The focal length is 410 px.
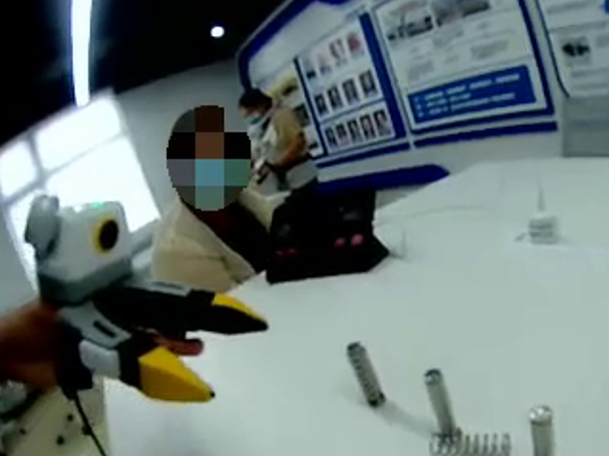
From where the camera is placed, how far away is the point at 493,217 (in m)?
0.636

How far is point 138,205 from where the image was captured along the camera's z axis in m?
4.250

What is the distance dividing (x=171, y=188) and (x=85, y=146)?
3.853ft

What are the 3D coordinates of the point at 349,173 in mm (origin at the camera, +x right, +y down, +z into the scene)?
(401, -513, 3736)

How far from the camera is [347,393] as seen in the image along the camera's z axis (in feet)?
1.080

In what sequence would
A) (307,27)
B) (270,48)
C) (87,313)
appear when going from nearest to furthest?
(87,313) < (307,27) < (270,48)

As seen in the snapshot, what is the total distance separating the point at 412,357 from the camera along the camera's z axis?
1.126 ft

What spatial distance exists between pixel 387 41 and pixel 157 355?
2953 millimetres

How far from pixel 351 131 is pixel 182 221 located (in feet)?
9.056

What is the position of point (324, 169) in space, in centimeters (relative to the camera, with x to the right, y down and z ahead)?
(18.5, -59.2, 405.9)

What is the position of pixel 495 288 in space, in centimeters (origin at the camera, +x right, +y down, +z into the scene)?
(20.9, 6.2, 40.5)

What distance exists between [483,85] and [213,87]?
3.345 metres

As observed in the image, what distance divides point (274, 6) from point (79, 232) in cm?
404.8

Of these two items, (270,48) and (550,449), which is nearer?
(550,449)

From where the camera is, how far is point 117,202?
0.281m

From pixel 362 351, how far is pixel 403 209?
0.655m

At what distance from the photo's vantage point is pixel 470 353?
0.312 meters

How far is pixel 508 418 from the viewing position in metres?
0.223

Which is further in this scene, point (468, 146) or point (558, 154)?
point (468, 146)

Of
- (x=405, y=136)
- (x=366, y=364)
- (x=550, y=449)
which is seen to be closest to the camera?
(x=550, y=449)

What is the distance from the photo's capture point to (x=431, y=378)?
0.722 ft

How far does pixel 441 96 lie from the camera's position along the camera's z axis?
2.535 meters

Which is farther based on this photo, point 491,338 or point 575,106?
point 575,106
